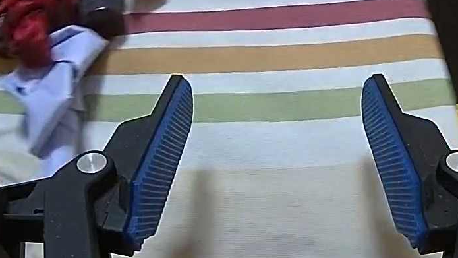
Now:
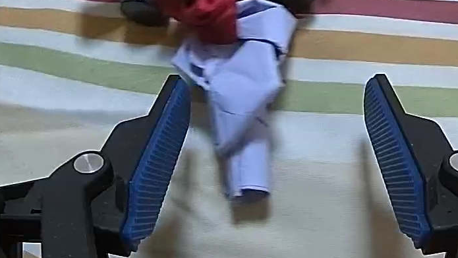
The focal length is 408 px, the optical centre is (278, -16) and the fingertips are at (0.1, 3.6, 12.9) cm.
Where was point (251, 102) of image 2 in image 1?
[48, 114]
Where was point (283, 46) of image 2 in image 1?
[80, 65]
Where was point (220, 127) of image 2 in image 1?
[30, 136]
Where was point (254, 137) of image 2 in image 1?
[60, 144]
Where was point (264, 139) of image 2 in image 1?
[72, 145]
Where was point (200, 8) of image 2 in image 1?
[15, 38]
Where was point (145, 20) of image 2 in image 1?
[4, 53]
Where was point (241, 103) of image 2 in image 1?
[42, 116]
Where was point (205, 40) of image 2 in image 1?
[27, 65]
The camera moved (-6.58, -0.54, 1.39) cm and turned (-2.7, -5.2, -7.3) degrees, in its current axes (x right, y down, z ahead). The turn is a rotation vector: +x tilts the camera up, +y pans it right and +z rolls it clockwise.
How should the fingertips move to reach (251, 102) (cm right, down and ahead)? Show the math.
Same point in image 1: (48, 114)
Lens distortion: too large to triangulate
Estimated depth ~ 11.8 cm
Right of the camera = (x - centre x) * depth / focal length = (251 - 278) * 11.8 / 408 = -0.8 cm
Down from the camera = (y - centre y) * depth / focal length = (102 - (-16)) * 11.8 / 408 = 3.4 cm
From the fingertips = (right, down, depth) - fingertips = (-0.8, 3.4, 11.8) - (0.1, 3.6, 12.9) = (-0.9, -0.2, -1.1) cm
Between the fingers? yes
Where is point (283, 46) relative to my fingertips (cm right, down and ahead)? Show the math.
Same point in image 1: (80, 65)
Lens distortion: too large to triangulate
Estimated depth ~ 13.3 cm
Right of the camera = (x - centre x) * depth / focal length = (283 - 278) * 13.3 / 408 = 0.2 cm
Down from the camera = (y - centre y) * depth / focal length = (46 - (-16)) * 13.3 / 408 = 2.0 cm
From the fingertips = (right, down, depth) - fingertips = (0.2, 2.0, 13.3) - (0.1, 3.6, 12.9) = (0.1, -1.6, 0.4) cm
Between the fingers? maybe
